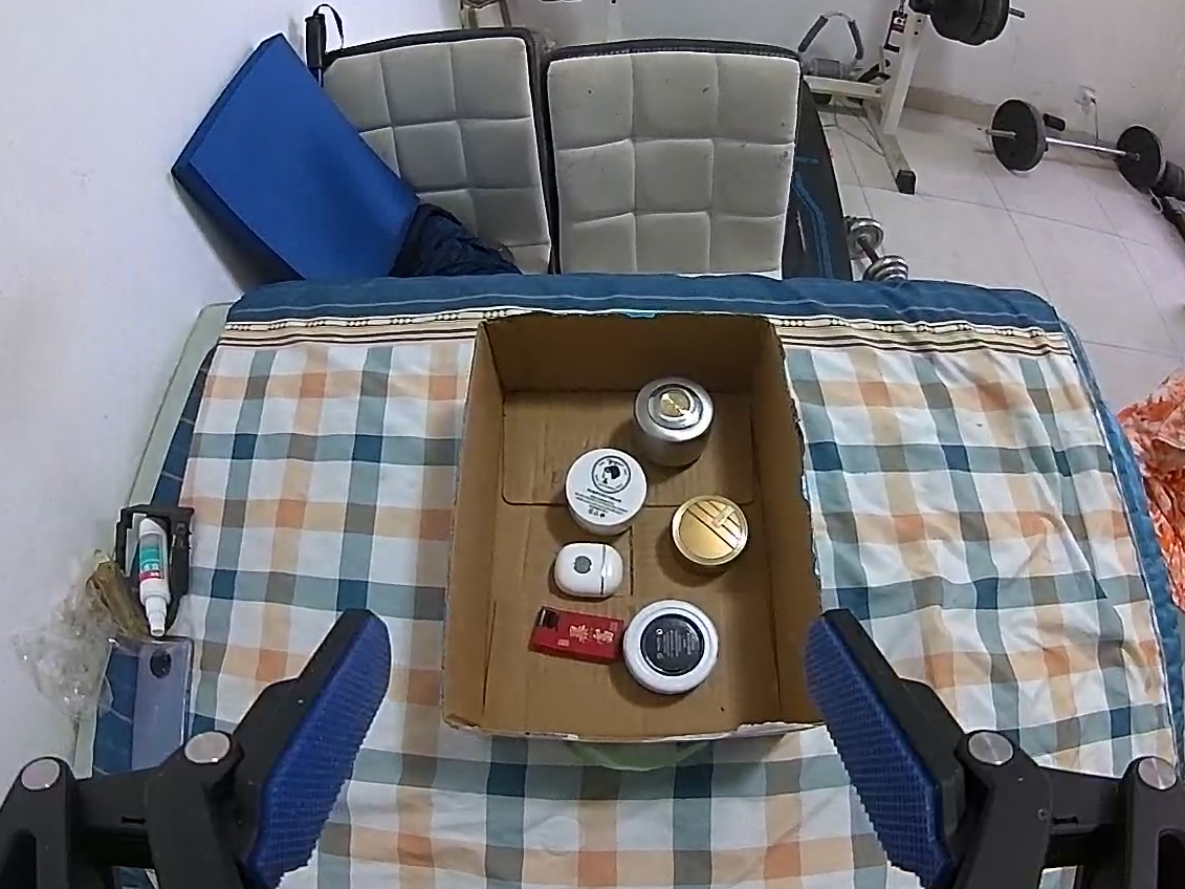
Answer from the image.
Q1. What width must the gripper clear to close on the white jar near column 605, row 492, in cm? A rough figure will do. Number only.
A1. 7

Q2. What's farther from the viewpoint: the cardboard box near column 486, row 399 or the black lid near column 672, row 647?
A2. cardboard box

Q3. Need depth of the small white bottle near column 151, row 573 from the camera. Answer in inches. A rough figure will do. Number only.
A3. 21

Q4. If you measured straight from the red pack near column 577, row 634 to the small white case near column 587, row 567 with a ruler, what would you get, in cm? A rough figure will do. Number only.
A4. 6

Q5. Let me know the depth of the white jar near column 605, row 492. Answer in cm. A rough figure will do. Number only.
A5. 54

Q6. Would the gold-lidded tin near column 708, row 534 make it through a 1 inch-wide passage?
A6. no

